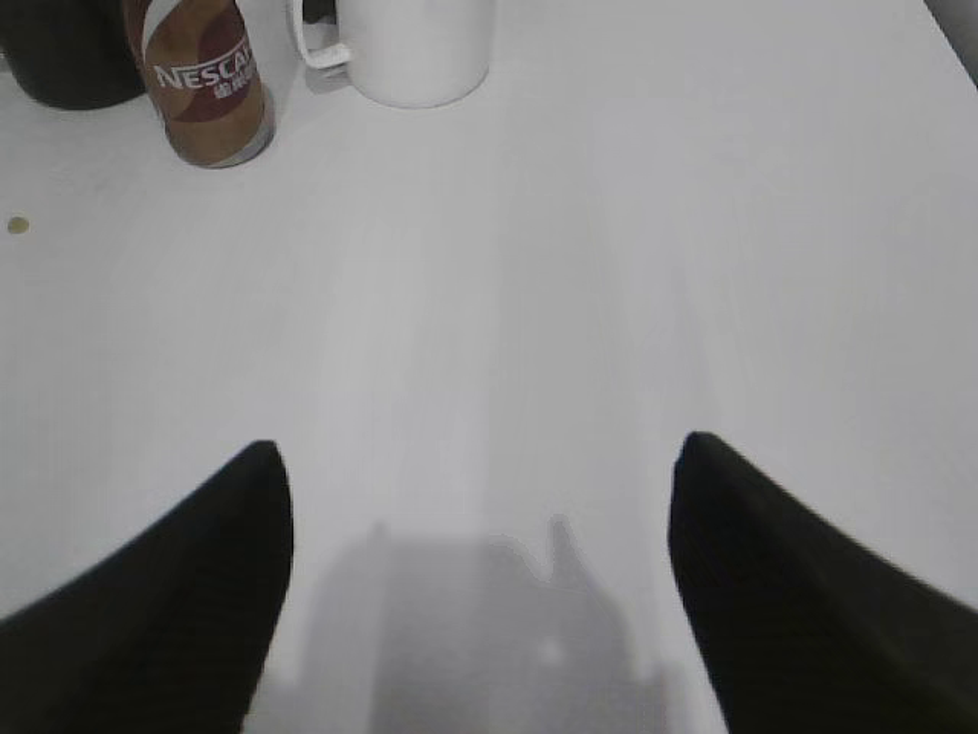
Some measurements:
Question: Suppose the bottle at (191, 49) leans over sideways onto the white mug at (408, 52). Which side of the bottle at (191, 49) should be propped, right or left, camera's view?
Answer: right

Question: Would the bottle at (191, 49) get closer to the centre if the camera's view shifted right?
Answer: no

